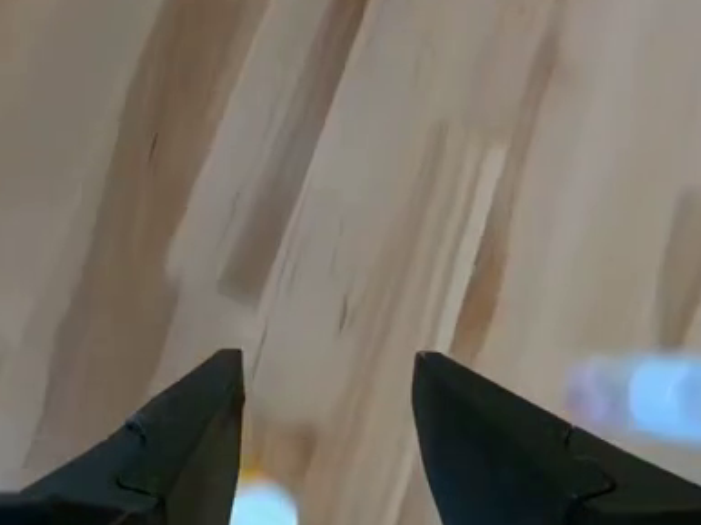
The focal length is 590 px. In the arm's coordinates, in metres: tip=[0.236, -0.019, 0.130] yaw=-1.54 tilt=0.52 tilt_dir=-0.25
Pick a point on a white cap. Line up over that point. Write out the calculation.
White cap: at (683, 391)
Going straight down, the gripper lands at: (256, 373)
Gap right in the picture ≈ 0.155 m
Gap up in the picture ≈ -0.007 m
Picture right, in the arm's axes = (cos(yaw), sin(yaw)) = (cos(-1.54), sin(-1.54)) = (0.031, -1.000)
Picture up, in the arm's axes = (-sin(yaw), cos(yaw)) = (1.000, 0.031)
Move = gap right × picture right + gap up × picture up = 0.155 × (0.031, -1.000) + (-0.007) × (1.000, 0.031) = (-0.002, -0.155) m
Goal = tip + move = (0.236, -0.019) + (-0.002, -0.155) = (0.234, -0.174) m
Distance to move = √((-0.002)² + (-0.155)²) = 0.155 m
Lined up already (within 0.02 m)? 0.155 ≥ 0.02, so no
